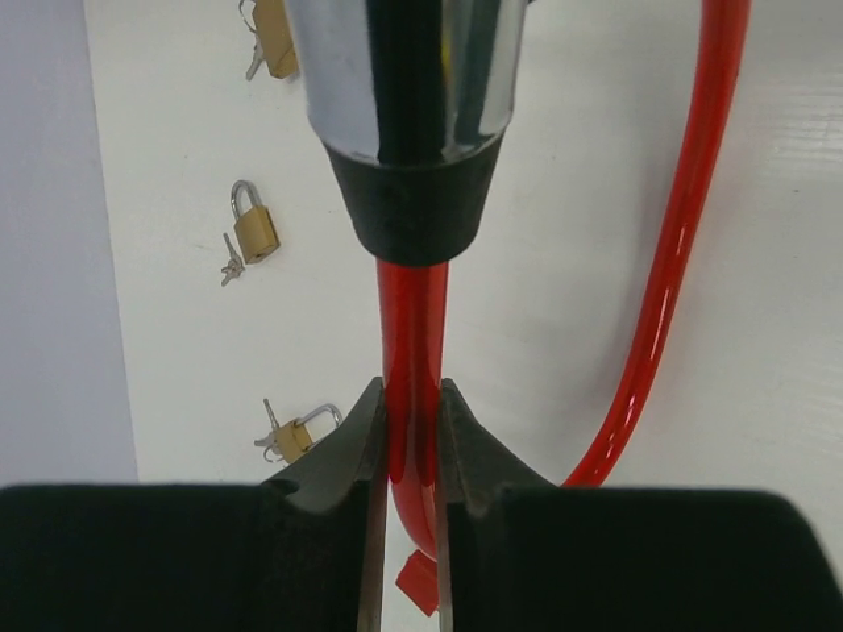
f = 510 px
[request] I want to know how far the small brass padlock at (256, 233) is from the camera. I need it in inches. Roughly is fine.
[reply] 14 in.
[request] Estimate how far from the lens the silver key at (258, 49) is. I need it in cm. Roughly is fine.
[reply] 34 cm.
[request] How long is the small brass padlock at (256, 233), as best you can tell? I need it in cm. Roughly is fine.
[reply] 6 cm.
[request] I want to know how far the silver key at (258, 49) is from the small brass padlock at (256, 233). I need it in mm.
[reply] 121 mm.
